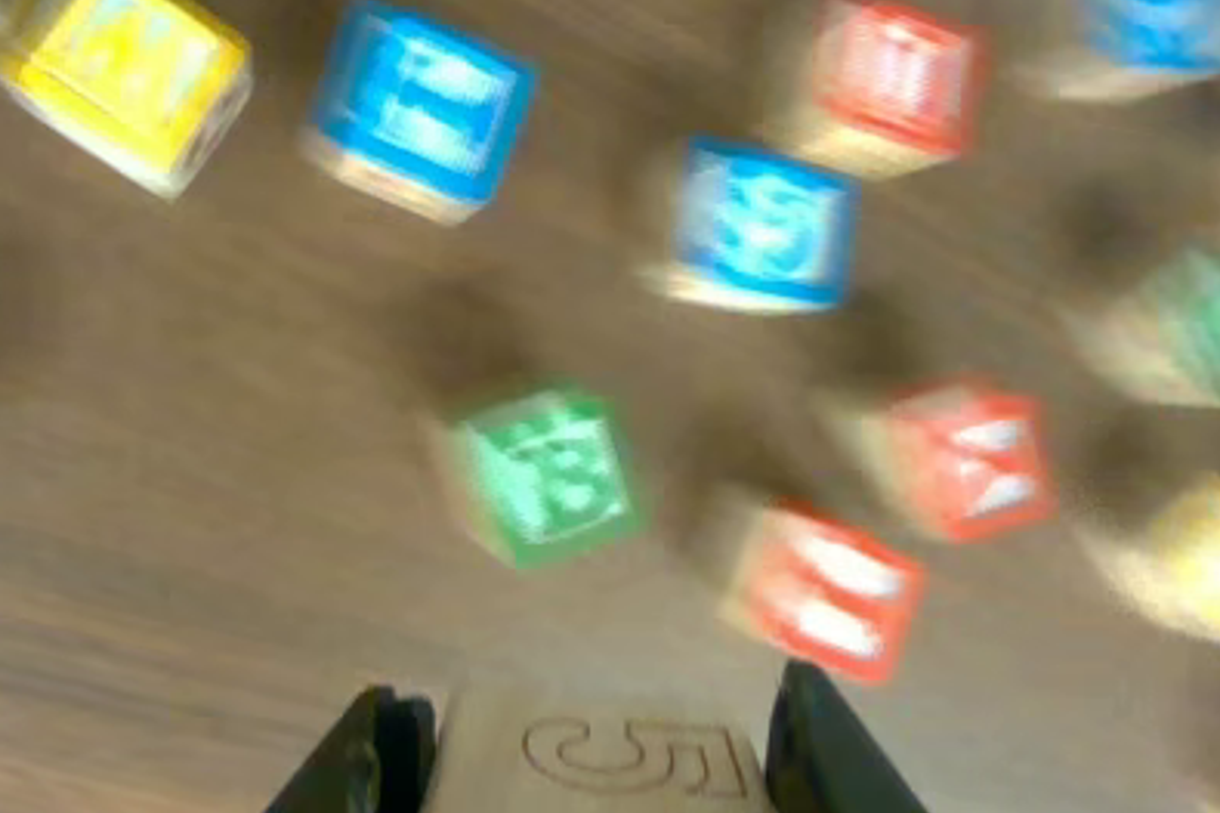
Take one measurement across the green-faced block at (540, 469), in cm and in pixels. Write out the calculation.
Real span ~ 3.3 cm
Edges: (517, 401), (568, 553)
Span in pixels = sqrt((568 - 517)**2 + (553 - 401)**2) = 160 px
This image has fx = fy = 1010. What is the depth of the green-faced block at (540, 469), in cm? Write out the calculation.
Distance = focal length * real span / span in pixels = 1010 * 3.3 / 160 = 20.8 cm
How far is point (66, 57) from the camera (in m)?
0.183
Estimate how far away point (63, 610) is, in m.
0.212
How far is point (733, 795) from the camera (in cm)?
8.7
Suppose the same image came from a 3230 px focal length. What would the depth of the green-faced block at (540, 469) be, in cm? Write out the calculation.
Distance = focal length * real span / span in pixels = 3230 * 3.3 / 160 = 66.6 cm
